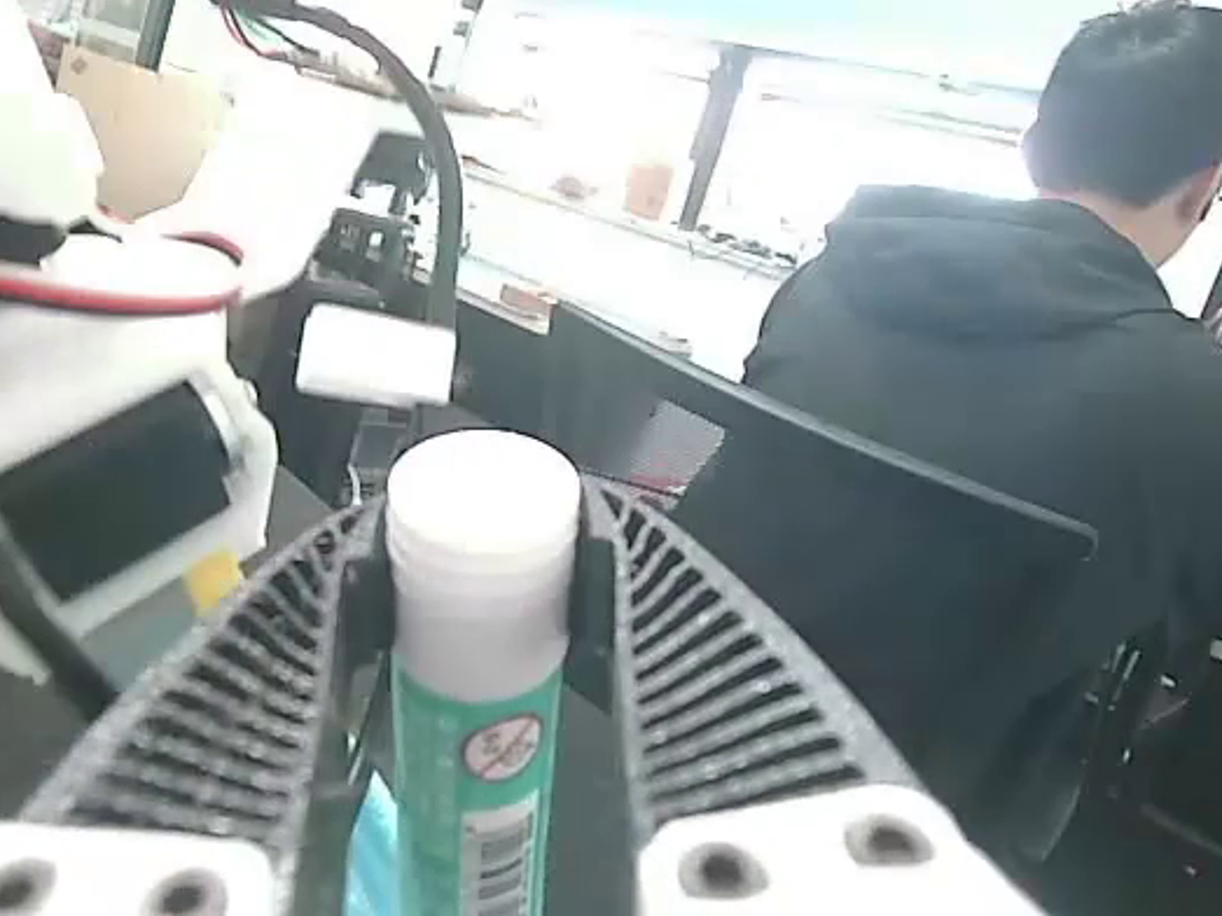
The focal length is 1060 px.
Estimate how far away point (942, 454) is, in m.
0.77
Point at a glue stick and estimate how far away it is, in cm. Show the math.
Pixel: (480, 505)
Edge pixels: (393, 672), (559, 672)
Apparent size = 559 − 393 = 166 px
Real size ≈ 2.0 cm
Depth = focal length × real size ÷ apparent size = 1060 × 2.0 ÷ 166 = 12.8 cm
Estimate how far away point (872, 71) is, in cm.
270.1
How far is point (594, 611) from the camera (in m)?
0.12
